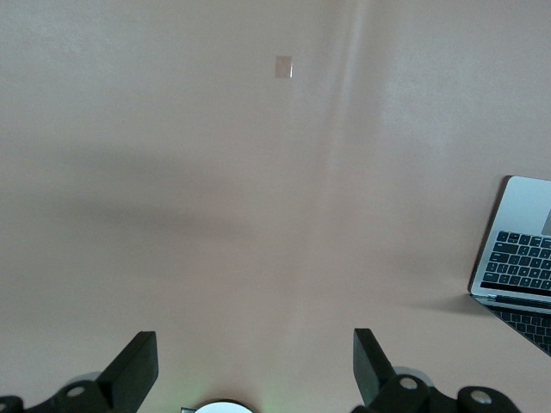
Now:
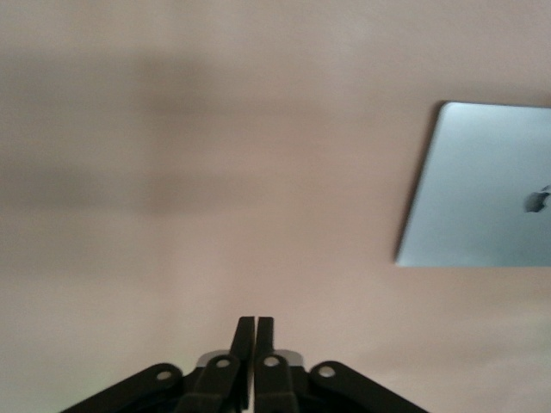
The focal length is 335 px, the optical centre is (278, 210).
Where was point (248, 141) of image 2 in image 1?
[382, 186]
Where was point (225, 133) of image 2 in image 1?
[369, 179]
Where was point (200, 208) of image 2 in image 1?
[340, 228]
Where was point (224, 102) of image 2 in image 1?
[373, 160]
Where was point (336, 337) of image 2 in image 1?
[417, 354]
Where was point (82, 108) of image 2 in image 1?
[287, 154]
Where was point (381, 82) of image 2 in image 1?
[472, 157]
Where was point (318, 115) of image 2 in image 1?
[430, 174]
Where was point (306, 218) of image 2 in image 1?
[411, 245]
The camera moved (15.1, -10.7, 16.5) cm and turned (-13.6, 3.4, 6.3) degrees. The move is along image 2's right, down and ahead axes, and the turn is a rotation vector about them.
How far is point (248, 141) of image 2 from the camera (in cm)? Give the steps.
Same point in image 1: (382, 186)
Lens distortion: small
Without the rotation = (382, 186) rotated by (13.6, -3.4, -6.3) degrees = (357, 94)
Shift in x = 357 - 248 = 109 px
Pixels from centre = 357 - 278 = 79 px
Depth = (focal length · move right - pixels from centre · move ahead) / shift = (335 · 15.1 - 79 · 16.5) / 109 = (5058.5 - 1303.5) / 109 = 3755 / 109 = 34.4 cm
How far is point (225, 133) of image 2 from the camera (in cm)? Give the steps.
Same point in image 1: (369, 179)
Lens distortion: small
Without the rotation = (369, 179) rotated by (13.6, -3.4, -6.3) degrees = (344, 87)
Shift in x = 344 - 225 = 119 px
Pixels from centre = 344 - 278 = 66 px
Depth = (focal length · move right - pixels from centre · move ahead) / shift = (335 · 15.1 - 66 · 16.5) / 119 = (5058.5 - 1089) / 119 = 3969.5 / 119 = 33.4 cm
